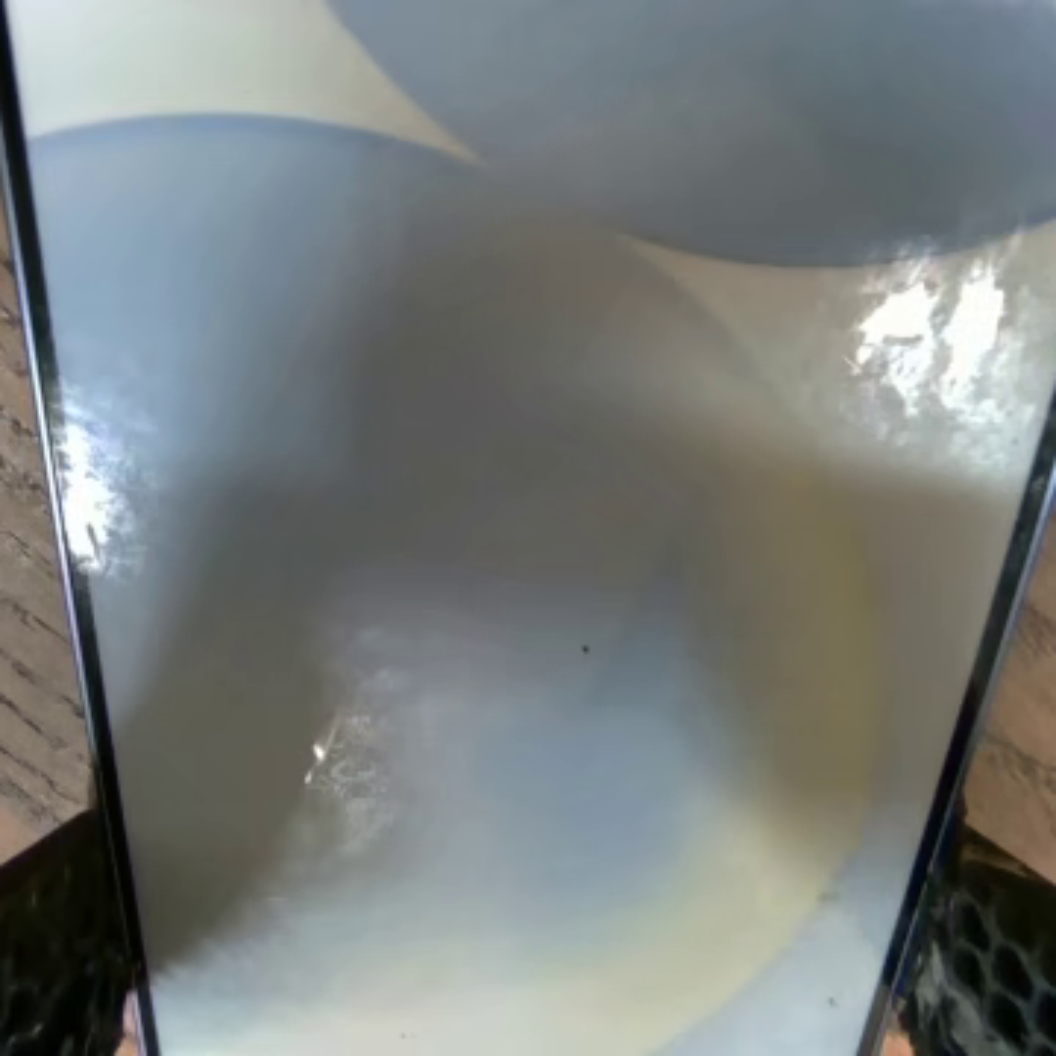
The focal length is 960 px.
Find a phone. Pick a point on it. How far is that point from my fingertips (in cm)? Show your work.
Where the fingertips would meet: pixel (526, 867), depth ≈ 9.5 cm
Phone: pixel (564, 306), depth ≈ 6.8 cm
Forward = object depth - fingertip depth = 6.8 - 9.5 = -2.7 cm
Right of the fingertips ≈ 0.3 cm
Down from the fingertips ≈ -5.0 cm
Straight-line distance = sqrt(forward^2 + right^2 + down^2) = sqrt((-2.7)^2 + 0.3^2 + (-5.0)^2) = 5.7 cm
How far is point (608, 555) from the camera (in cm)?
7.5
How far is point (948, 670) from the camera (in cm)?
7.9
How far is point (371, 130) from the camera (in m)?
0.063
